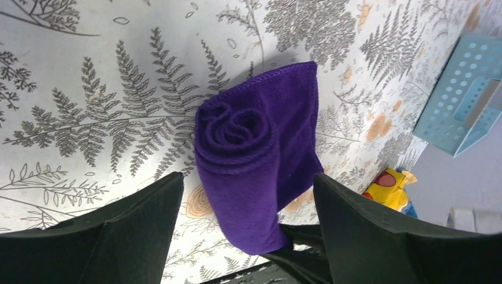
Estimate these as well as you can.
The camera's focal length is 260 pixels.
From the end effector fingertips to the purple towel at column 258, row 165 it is 1.3 centimetres.
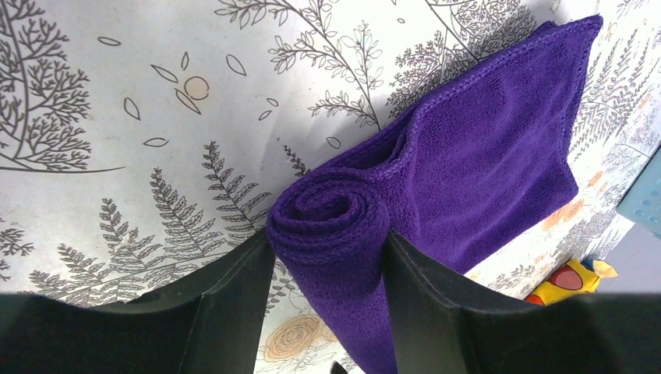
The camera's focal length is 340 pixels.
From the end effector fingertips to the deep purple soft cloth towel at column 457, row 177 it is 8.3 centimetres.
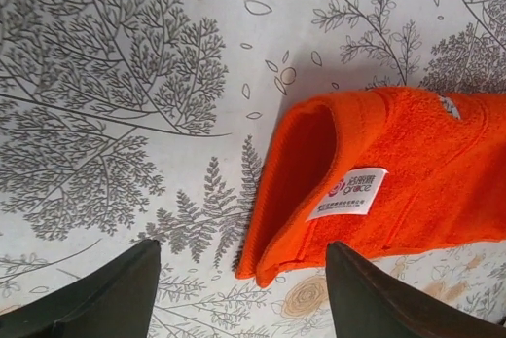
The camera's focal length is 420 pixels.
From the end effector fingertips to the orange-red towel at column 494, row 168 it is 19.1 centimetres.
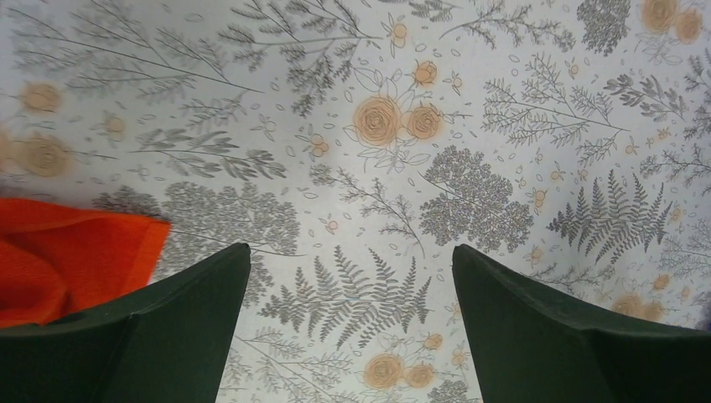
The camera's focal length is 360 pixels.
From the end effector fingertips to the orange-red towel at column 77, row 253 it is 21.5 centimetres.
